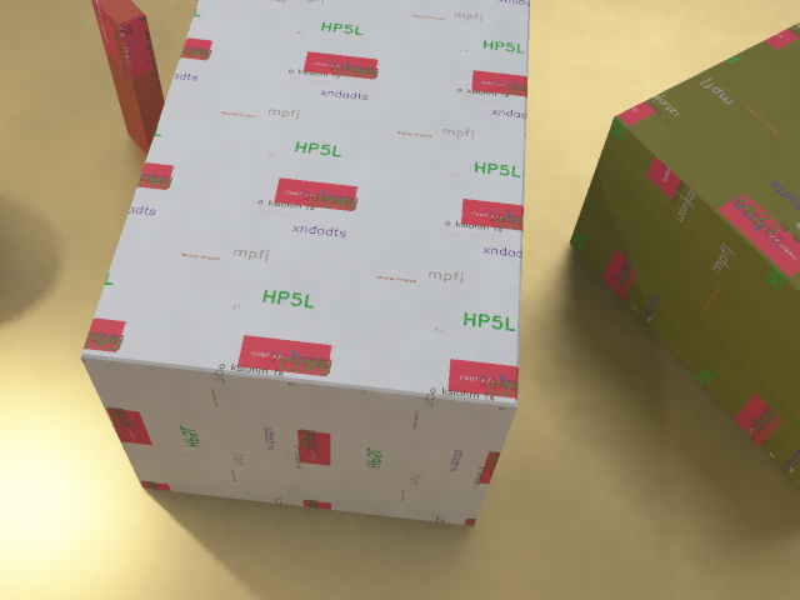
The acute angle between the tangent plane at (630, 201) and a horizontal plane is 90 deg.
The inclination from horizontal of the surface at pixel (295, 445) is 90 deg.
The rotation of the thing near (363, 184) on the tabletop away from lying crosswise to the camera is 84 deg.
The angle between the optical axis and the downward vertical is 33 deg.
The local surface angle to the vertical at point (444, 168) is 90 deg.
